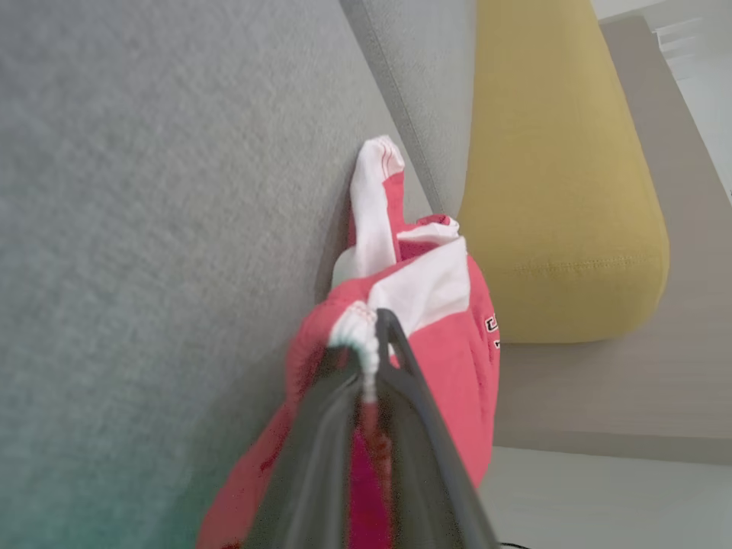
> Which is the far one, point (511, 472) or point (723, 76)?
Point (723, 76).
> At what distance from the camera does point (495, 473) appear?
Around 81cm.
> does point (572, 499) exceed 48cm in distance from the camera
Yes.
